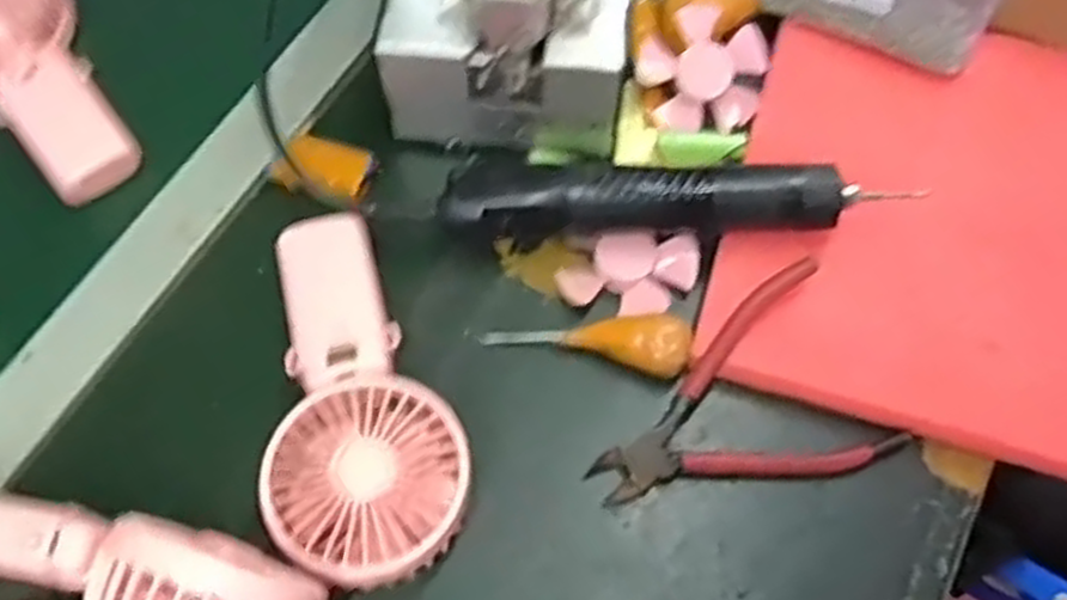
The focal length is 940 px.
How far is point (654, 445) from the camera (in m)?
0.434
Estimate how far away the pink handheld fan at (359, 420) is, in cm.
44.5
